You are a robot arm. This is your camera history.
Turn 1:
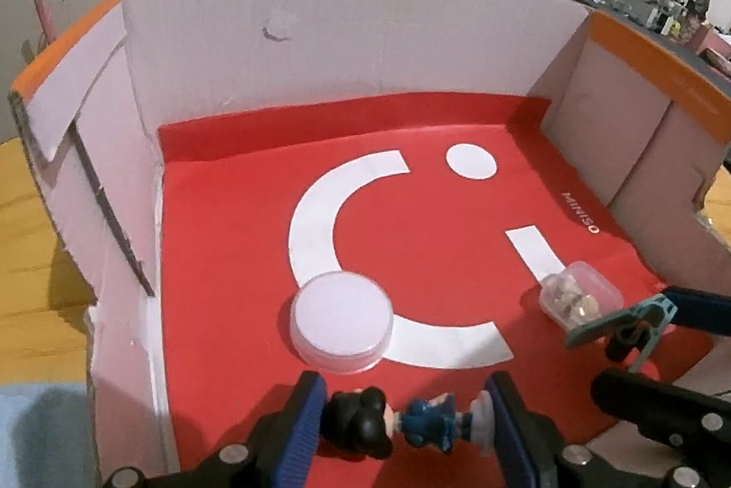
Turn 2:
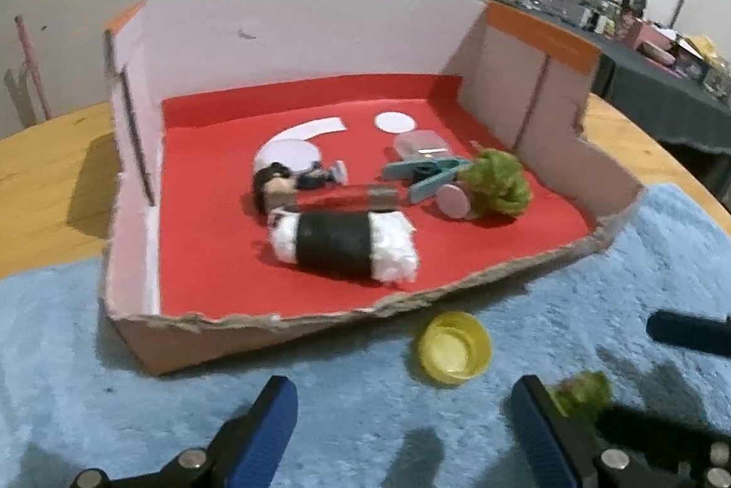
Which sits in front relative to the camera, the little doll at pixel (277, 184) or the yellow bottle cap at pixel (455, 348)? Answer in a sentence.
Of the little doll at pixel (277, 184) and the yellow bottle cap at pixel (455, 348), the shallower in depth is the yellow bottle cap.
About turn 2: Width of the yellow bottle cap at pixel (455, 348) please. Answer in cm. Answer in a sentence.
A grasp on the yellow bottle cap at pixel (455, 348) requires a jaw opening of about 3.4 cm.
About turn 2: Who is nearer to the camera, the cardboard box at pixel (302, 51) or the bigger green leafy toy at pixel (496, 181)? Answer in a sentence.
Of the cardboard box at pixel (302, 51) and the bigger green leafy toy at pixel (496, 181), the shallower in depth is the bigger green leafy toy.
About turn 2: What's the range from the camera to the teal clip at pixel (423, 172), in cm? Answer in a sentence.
Relative to the camera, the teal clip at pixel (423, 172) sits at a depth of 23.2 cm.
